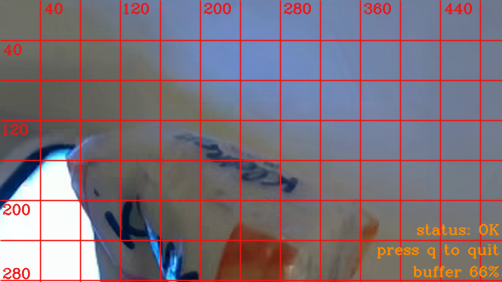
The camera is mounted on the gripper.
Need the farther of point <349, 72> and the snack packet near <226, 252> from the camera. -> Point <349, 72>.
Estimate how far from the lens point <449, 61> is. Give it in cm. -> 18.2 centimeters.
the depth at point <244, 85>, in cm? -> 21.1 centimeters.
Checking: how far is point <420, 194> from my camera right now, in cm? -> 20.7 centimeters.
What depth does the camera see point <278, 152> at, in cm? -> 21.9 centimeters.
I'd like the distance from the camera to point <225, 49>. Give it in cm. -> 20.7 centimeters.
